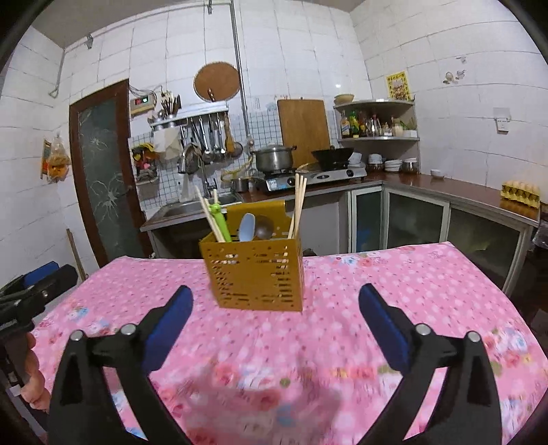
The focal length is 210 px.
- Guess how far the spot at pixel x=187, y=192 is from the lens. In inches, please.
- 57 inches.
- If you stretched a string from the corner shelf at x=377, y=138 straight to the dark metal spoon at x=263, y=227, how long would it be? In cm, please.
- 155 centimeters.
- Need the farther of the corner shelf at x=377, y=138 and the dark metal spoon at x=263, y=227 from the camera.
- The corner shelf.
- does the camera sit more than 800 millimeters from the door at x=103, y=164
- Yes.
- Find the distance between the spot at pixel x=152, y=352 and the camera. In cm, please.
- 6 centimeters.
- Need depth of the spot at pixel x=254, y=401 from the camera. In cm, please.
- 17 centimeters.
